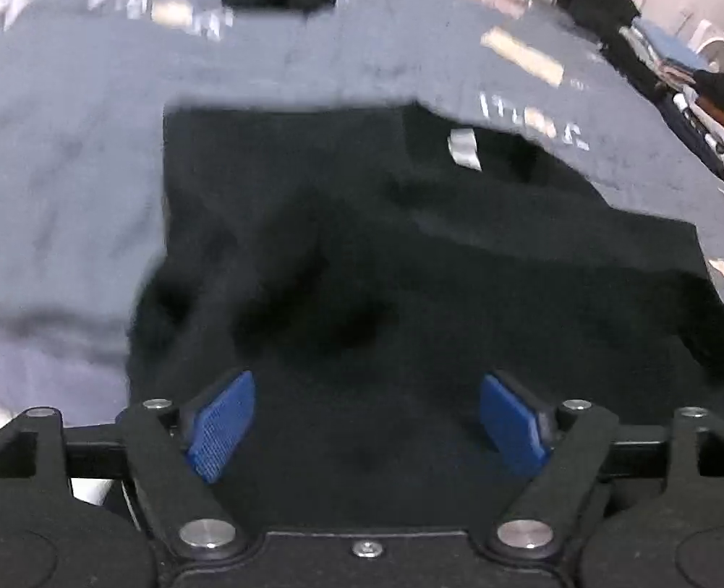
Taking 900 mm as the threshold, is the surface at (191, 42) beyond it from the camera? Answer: no
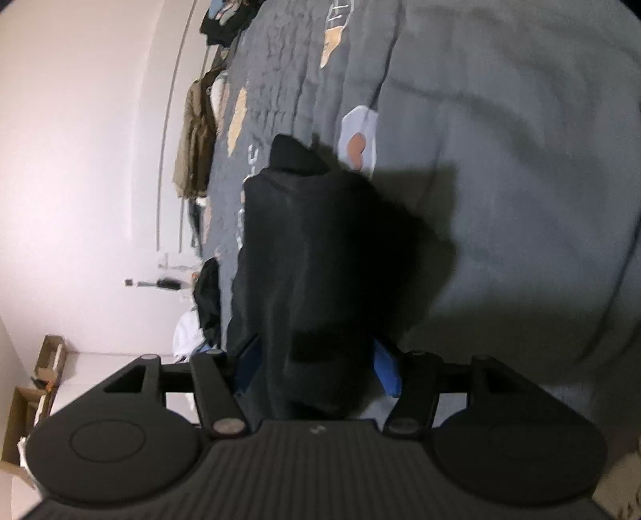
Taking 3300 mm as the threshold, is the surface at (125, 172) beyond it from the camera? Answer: no
